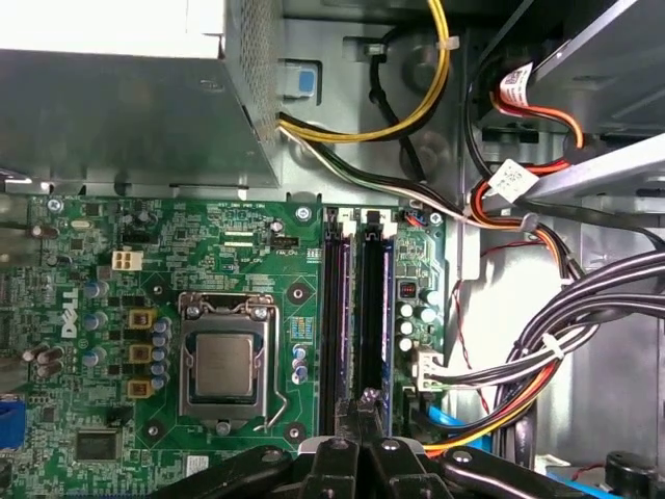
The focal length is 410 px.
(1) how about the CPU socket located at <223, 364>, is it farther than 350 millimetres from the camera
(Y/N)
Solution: N
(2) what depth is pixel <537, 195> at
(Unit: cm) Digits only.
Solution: 16
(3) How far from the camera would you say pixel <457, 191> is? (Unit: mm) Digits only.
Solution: 239
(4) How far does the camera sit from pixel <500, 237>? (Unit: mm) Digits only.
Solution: 243
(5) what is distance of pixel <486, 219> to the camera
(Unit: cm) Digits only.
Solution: 21
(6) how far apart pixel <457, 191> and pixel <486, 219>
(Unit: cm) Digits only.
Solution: 4
